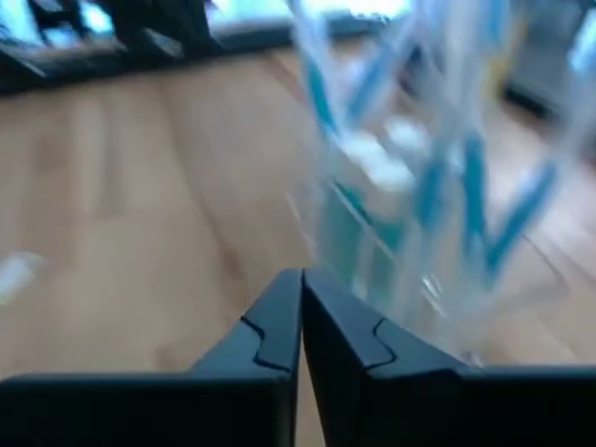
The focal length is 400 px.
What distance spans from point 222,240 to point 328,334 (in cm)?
22.2

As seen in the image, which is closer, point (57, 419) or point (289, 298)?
point (57, 419)

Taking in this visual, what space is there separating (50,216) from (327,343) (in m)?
0.31

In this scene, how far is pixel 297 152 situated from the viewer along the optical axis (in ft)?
1.25

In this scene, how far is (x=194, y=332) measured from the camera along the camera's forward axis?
0.776 feet

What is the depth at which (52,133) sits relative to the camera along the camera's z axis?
15.91 inches

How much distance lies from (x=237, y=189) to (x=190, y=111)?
0.509 feet

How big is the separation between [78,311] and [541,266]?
0.30 meters

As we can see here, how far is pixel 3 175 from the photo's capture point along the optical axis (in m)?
0.35

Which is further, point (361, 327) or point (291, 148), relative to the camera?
point (291, 148)

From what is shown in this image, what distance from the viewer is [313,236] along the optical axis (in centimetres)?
29.7

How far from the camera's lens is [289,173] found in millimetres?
355

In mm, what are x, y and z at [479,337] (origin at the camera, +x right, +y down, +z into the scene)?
(103, 65, 239)

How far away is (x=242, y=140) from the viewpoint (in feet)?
1.29

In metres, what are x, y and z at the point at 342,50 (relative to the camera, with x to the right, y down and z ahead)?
(0.061, -0.243, 0.569)

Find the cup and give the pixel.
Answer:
[420, 224]

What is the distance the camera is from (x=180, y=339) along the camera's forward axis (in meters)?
0.23
